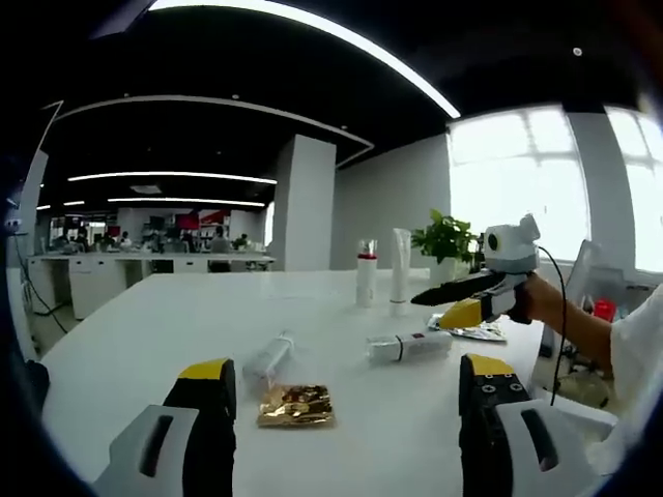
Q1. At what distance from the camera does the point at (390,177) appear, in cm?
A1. 313.2 cm

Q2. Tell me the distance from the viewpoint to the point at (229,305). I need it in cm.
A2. 46.2 cm

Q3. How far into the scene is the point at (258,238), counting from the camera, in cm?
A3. 494.0 cm

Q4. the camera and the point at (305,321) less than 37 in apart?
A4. Yes

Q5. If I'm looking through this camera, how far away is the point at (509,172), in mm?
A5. 1723 mm

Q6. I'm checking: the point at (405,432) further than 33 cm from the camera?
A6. No

